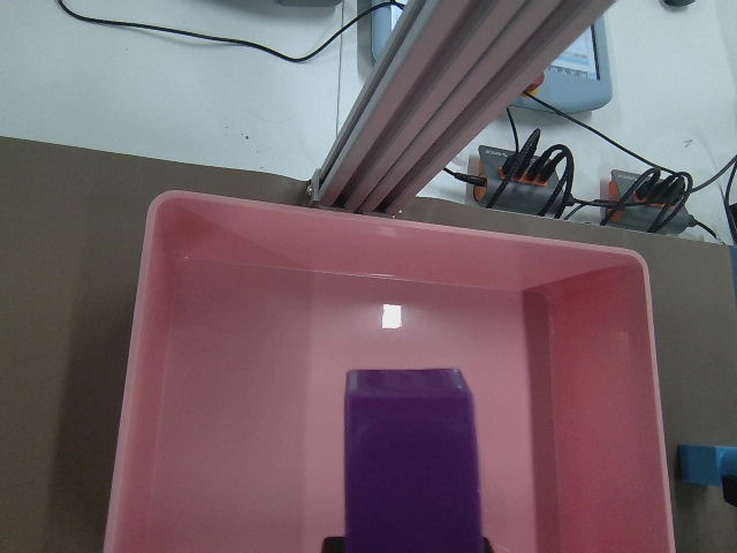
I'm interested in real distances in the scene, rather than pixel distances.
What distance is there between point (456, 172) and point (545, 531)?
0.36 meters

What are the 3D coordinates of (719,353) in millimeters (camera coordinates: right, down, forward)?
(332, 70, 506)

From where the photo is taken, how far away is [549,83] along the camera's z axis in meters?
0.62

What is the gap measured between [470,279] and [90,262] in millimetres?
275

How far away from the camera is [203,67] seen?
533 millimetres

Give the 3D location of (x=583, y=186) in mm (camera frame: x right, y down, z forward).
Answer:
(255, -112, 639)

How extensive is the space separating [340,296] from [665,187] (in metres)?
0.41

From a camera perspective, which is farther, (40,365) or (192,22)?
(192,22)

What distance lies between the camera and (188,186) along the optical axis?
392 mm

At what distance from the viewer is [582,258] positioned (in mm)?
377

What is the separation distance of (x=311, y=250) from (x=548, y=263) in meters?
0.17

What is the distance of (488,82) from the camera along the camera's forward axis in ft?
0.81

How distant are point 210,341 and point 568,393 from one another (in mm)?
277

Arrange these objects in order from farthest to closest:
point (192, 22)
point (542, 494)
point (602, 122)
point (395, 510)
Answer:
point (602, 122) → point (192, 22) → point (542, 494) → point (395, 510)

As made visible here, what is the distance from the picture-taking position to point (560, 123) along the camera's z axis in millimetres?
650

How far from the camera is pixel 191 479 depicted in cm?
34.7

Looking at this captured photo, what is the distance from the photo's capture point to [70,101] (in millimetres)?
488

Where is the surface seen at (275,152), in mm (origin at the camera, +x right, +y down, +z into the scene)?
(-93, -126, 534)

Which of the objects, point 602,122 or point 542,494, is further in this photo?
point 602,122

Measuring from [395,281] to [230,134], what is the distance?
23.7 cm

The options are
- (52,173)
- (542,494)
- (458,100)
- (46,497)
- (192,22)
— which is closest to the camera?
(458,100)

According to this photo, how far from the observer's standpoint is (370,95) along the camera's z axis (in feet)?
0.93

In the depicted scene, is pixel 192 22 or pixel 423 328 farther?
pixel 192 22
